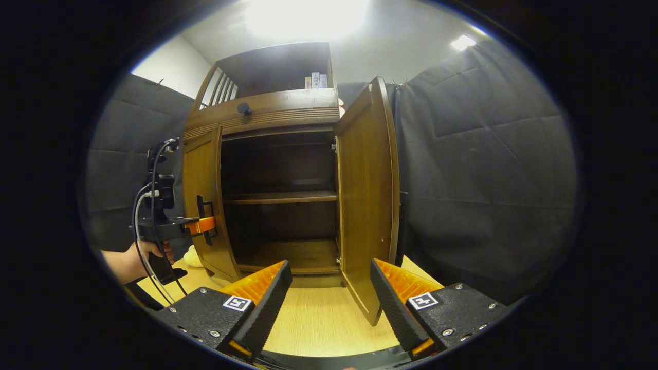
> Range to pixel 215,234?
About 0.329 meters.
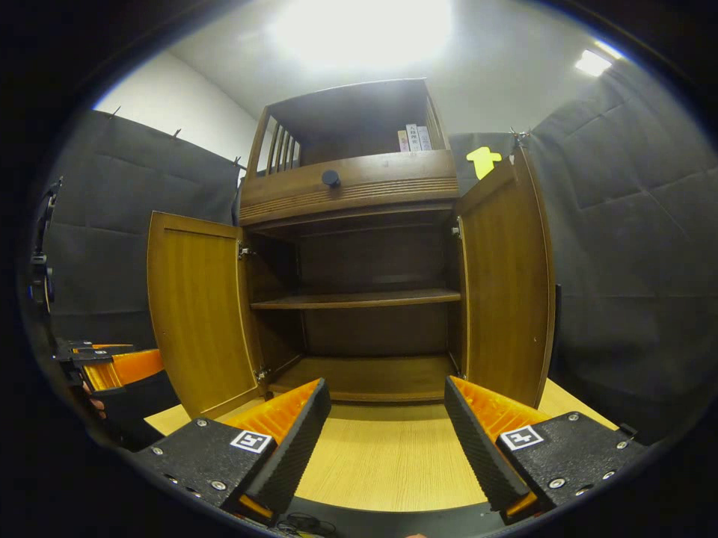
> Range to the brown wooden shoe cabinet at 354,187?
About 0.519 meters.
